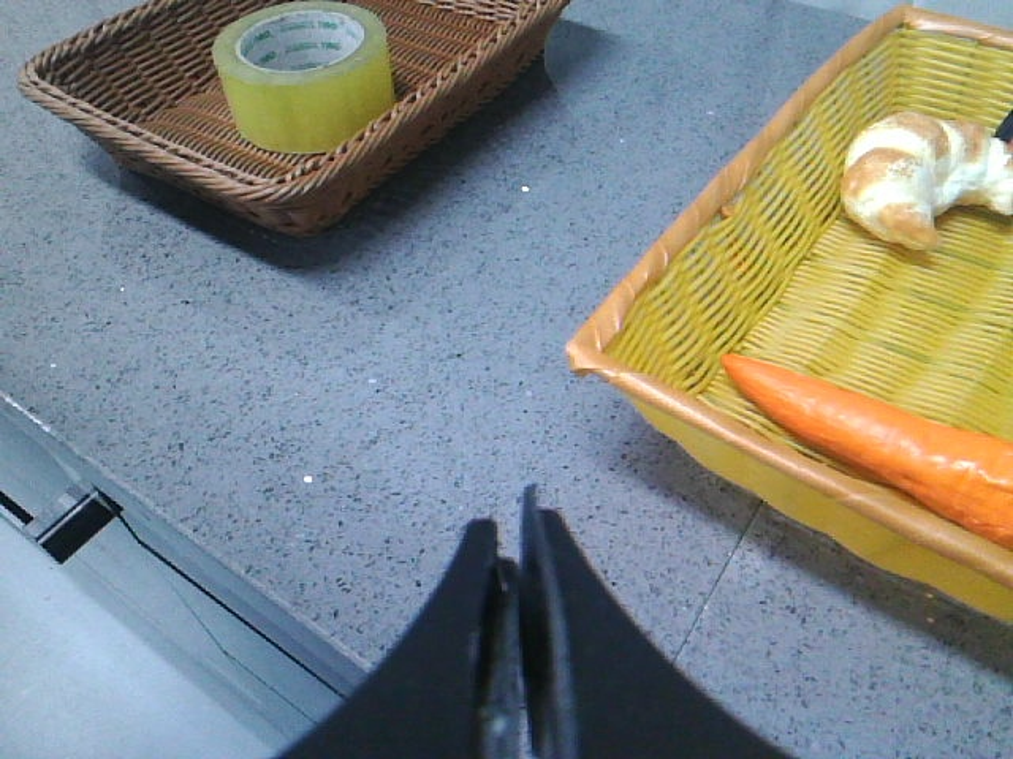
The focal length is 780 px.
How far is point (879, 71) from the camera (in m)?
0.482
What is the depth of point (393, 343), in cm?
41.5
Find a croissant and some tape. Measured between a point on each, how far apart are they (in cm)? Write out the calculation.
Croissant: pixel (912, 165), depth ≈ 41.7 cm
Tape: pixel (322, 103), depth ≈ 48.2 cm
Offset across the image ≈ 33.3 cm
Depth offset = 48.2 - 41.7 = 6.5 cm
Total distance = √(offset across the image² + depth offset²) = √(33.3² + 6.5²) = 33.9 cm
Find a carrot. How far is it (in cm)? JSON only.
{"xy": [955, 470], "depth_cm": 29.5}
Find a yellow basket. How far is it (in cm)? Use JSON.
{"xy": [765, 272], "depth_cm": 40.8}
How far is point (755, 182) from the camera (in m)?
0.410
